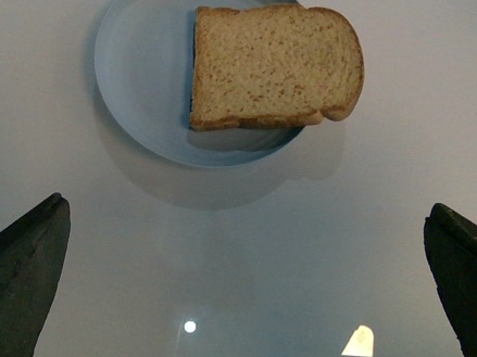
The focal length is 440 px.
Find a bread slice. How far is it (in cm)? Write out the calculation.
Pixel: (277, 64)
Edge pixels: (194, 68), (363, 63)
Span in the image = √((363 - 194)² + (68 - 63)²) = 169 px
Actual span ≈ 14.0 cm
Depth = focal length · actual span / span in the image = 440 · 14.0 / 169 = 36.4 cm
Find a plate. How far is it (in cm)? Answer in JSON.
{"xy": [145, 40], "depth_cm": 39.1}
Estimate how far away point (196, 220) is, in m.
0.342
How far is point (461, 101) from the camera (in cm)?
40.0
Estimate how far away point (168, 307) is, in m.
0.319
